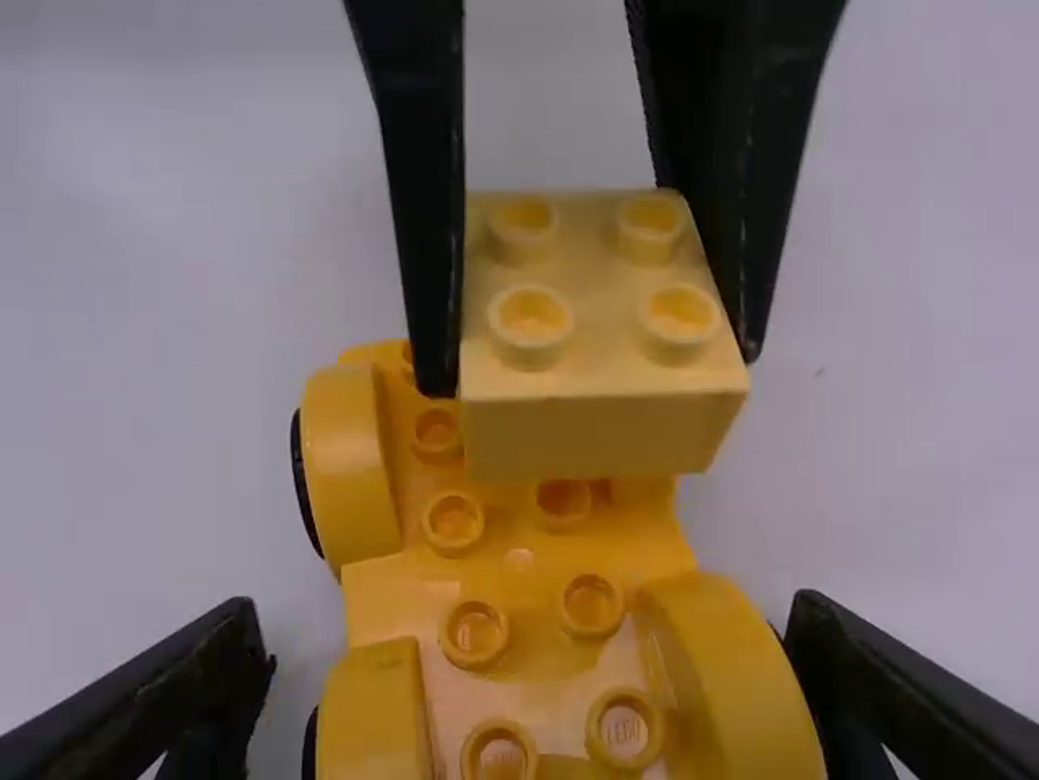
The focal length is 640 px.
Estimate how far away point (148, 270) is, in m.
0.161
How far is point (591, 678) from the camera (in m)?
0.083
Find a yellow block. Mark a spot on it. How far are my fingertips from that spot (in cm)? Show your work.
Where the fingertips would meet: pixel (526, 631), depth ≈ 9.5 cm
Yellow block: pixel (604, 369), depth ≈ 7.3 cm
Ahead = object depth − fingertip depth = 7.3 − 9.5 = -2.2 cm
Right of the fingertips ≈ 0.9 cm
Down from the fingertips ≈ -3.8 cm
Total distance = √(ahead² + right² + down²) = √((-2.2)² + 0.9² + (-3.8)²) = 4.5 cm
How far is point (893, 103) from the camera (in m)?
0.199
